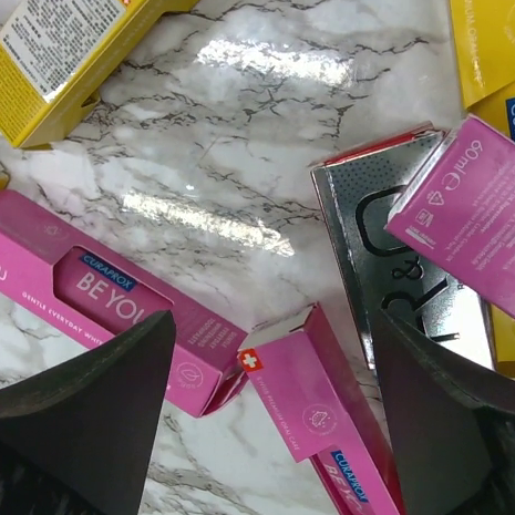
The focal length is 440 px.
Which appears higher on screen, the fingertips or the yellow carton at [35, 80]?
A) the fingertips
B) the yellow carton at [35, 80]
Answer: B
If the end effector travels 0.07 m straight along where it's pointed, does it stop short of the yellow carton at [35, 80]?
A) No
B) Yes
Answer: B
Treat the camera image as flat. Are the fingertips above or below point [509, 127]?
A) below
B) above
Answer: A
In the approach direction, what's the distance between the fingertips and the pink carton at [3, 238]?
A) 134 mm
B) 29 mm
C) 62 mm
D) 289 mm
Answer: C
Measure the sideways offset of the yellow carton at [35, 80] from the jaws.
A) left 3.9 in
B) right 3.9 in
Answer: A
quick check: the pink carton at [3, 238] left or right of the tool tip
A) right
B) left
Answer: B
